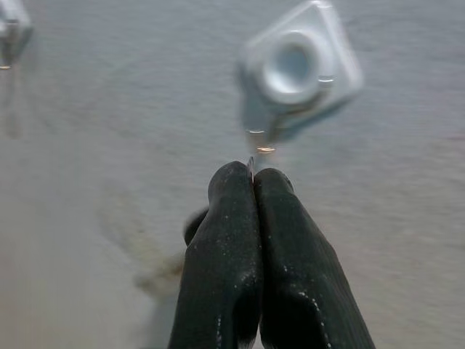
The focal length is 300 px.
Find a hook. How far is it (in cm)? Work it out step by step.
Pixel: (301, 62)
Opposite edges: (243, 102), (348, 39)
Apparent span = sqrt((348 - 243)^2 + (102 - 39)^2) = 122 px
True span: about 5.2 cm
Distance = focal length * true span / apparent span = 300 * 5.2 / 122 = 12.8 cm
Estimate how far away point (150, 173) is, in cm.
19.2
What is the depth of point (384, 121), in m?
0.118
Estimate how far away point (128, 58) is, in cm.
17.7
